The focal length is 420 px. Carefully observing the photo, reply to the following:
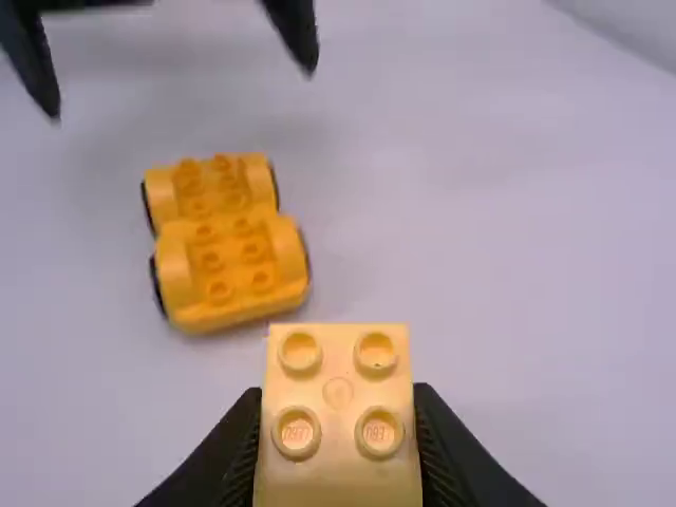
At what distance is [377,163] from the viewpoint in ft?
0.858

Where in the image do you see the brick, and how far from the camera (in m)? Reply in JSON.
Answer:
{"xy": [338, 424], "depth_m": 0.085}

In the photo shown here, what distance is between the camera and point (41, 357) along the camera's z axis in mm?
162

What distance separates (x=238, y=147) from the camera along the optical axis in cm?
26.1

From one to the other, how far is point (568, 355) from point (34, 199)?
27.6 cm

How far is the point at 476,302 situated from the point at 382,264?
4.8 cm

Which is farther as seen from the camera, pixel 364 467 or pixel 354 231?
pixel 354 231

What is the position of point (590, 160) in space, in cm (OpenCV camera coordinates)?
(17.5, -6.9, 28.6)

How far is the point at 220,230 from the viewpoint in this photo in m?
0.180

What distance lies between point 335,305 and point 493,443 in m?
0.083

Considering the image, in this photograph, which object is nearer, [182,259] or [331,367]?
[331,367]

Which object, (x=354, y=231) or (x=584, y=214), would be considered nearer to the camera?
(x=354, y=231)

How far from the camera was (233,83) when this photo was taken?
12.38 inches

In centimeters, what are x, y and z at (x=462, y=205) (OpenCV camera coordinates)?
(7.2, -3.1, 24.1)

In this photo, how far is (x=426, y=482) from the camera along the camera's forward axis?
3.16 inches

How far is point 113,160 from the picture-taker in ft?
0.802

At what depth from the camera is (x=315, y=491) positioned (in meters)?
0.079

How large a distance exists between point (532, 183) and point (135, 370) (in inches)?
9.59
